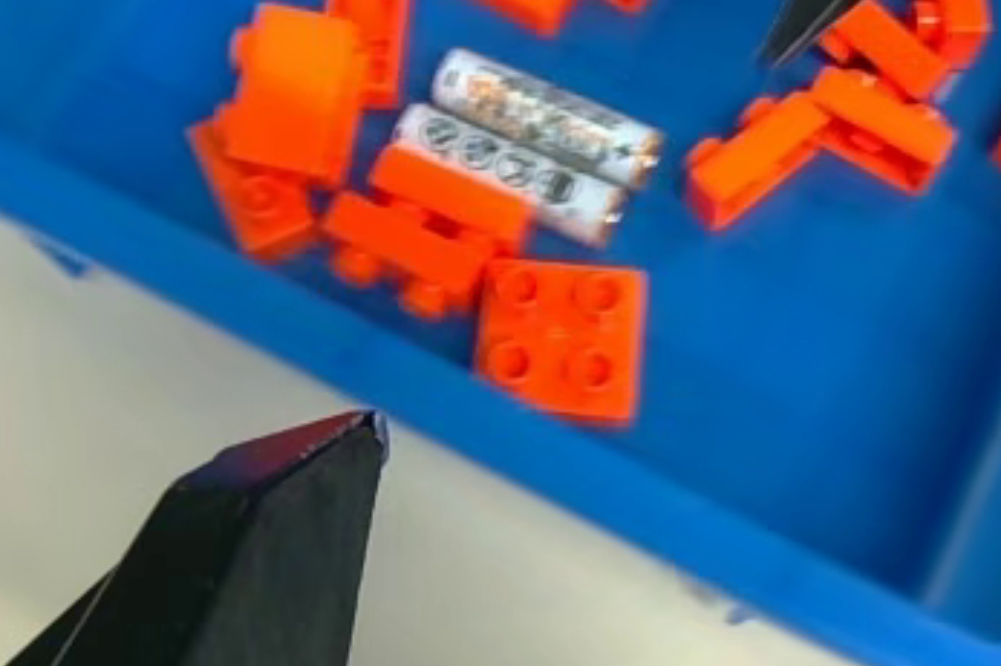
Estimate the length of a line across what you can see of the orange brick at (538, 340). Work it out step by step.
Actual span ≈ 3.1 cm
Edges: (477, 335), (641, 349)
Span in pixels = √((641 - 477)² + (349 - 335)²) = 165 px
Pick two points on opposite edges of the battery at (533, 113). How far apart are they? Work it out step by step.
Actual span ≈ 4.7 cm
Edges: (436, 73), (655, 163)
Span in pixels = √((655 - 436)² + (163 - 73)²) = 237 px
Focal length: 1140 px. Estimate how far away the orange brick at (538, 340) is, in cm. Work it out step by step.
Depth = focal length · actual span / span in pixels = 1140 · 3.1 / 165 = 21.4 cm
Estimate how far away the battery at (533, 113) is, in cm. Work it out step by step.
Depth = focal length · actual span / span in pixels = 1140 · 4.7 / 237 = 22.6 cm
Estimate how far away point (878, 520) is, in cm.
21.9
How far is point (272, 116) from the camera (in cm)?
20.7
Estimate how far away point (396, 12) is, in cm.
23.0
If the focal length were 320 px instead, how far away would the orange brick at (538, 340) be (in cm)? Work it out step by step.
Depth = focal length · actual span / span in pixels = 320 · 3.1 / 165 = 6.0 cm
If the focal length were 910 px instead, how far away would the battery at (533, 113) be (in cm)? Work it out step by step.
Depth = focal length · actual span / span in pixels = 910 · 4.7 / 237 = 18.0 cm
